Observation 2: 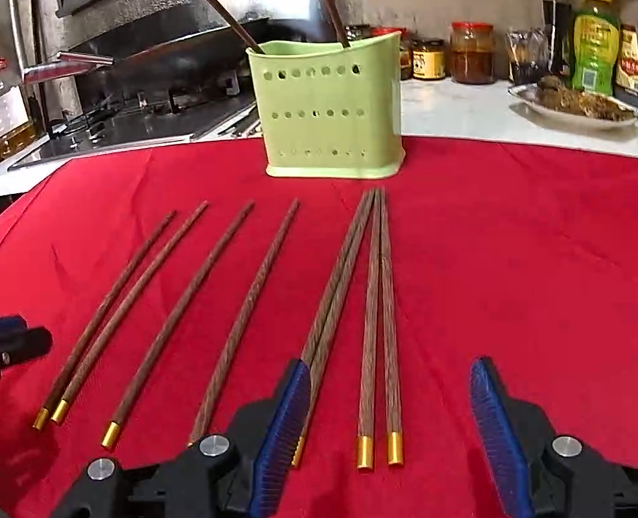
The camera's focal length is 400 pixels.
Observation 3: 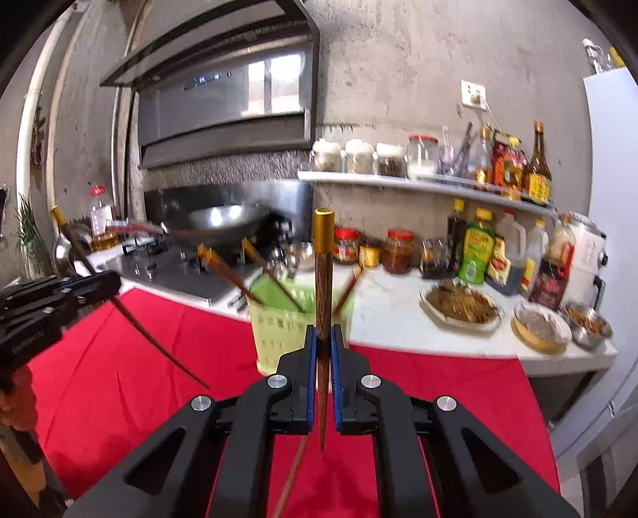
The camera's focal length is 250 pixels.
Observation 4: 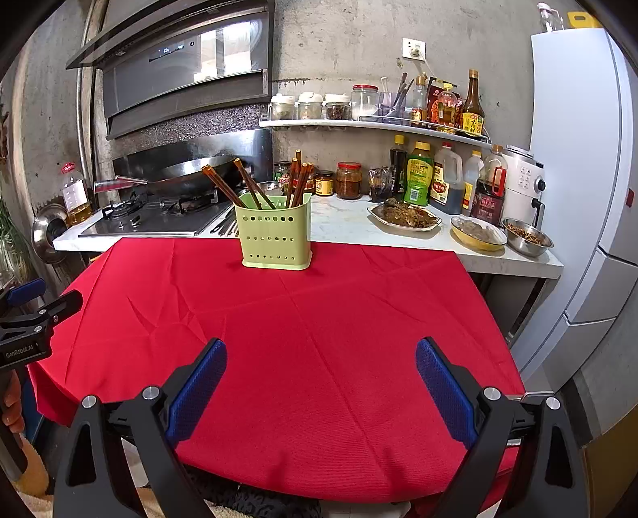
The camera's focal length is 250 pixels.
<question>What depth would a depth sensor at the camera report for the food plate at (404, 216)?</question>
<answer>Depth: 27.4 in.</answer>
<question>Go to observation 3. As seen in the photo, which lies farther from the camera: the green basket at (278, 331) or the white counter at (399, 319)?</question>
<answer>That would be the white counter.</answer>
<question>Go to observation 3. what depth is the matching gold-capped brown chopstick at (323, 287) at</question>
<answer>3.9 in, roughly.</answer>
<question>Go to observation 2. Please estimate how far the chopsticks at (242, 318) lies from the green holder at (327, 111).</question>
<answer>I get 8.5 in.</answer>
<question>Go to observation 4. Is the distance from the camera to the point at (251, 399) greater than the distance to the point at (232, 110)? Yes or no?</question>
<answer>No.</answer>
